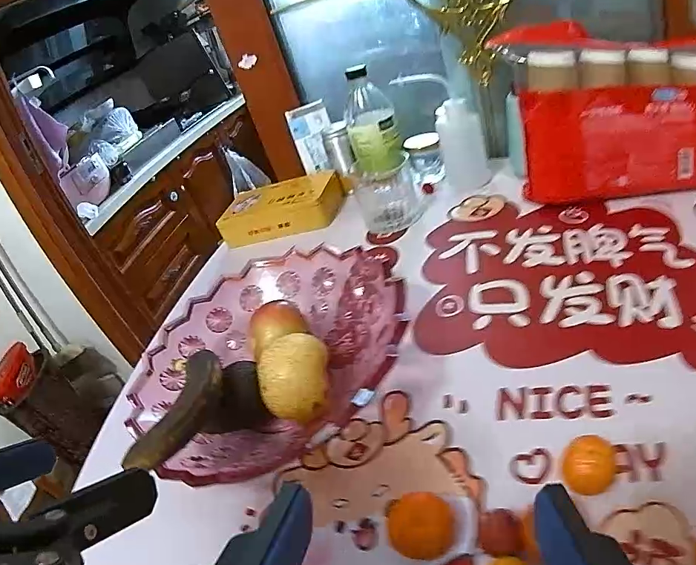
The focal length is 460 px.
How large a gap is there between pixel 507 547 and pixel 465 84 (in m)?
0.661

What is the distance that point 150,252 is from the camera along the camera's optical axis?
1489 mm

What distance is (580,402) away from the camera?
30.8cm

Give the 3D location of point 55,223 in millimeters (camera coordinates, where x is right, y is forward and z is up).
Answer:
(-809, 1060, 202)

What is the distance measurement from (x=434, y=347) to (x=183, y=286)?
4.611ft

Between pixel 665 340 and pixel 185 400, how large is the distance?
40.3 cm

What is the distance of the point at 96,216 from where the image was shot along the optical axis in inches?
49.12

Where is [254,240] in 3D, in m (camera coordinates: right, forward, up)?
(-0.145, 0.697, 0.068)

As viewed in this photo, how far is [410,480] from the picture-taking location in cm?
30.7

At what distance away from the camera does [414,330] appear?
0.433 meters

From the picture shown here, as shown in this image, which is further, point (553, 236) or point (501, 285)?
point (553, 236)

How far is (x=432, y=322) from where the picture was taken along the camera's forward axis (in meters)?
0.433

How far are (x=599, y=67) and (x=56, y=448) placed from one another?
1614mm

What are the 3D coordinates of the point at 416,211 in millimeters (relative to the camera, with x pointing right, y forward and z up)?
(88, 590, 94)

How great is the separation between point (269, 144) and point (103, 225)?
0.802 m

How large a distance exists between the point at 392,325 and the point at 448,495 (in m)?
0.137

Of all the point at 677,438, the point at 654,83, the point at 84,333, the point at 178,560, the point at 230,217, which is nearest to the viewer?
the point at 677,438

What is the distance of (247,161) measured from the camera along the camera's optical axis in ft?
6.600

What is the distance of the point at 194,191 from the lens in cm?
173.0

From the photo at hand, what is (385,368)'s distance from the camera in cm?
31.1

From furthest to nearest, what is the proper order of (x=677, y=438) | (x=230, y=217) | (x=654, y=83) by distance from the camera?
(x=230, y=217) > (x=654, y=83) > (x=677, y=438)

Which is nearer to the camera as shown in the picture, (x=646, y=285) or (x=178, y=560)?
(x=178, y=560)
